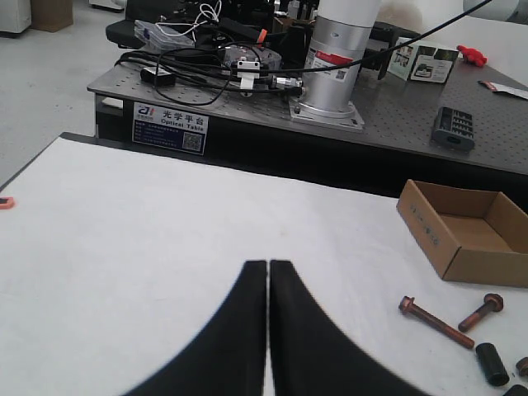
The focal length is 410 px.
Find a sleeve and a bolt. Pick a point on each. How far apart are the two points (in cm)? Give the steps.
Sleeve: at (492, 364), depth ~ 36.1 cm
Bolt: at (436, 321), depth ~ 40.2 cm
Offset across the image ~ 4.0 cm
Depth offset = 40.2 - 36.1 = 4.1 cm
Distance = sqrt(offset across the image**2 + depth offset**2) = sqrt(4.0**2 + 4.1**2) = 5.7 cm
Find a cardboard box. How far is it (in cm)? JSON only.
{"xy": [464, 231], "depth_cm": 57.7}
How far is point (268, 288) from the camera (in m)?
0.103
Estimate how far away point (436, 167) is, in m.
0.670
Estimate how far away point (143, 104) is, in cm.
63.6
